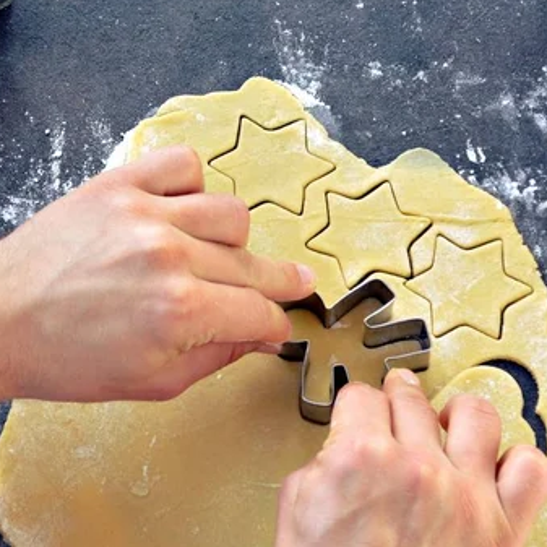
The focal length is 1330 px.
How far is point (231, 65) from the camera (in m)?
0.605
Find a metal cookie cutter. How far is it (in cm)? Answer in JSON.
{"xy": [369, 338], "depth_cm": 54.6}
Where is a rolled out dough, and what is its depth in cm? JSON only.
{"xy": [242, 430], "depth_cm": 54.1}
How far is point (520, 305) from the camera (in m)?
0.557
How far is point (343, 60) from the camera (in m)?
0.602
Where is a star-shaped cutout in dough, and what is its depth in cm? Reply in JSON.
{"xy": [468, 288], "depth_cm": 55.5}
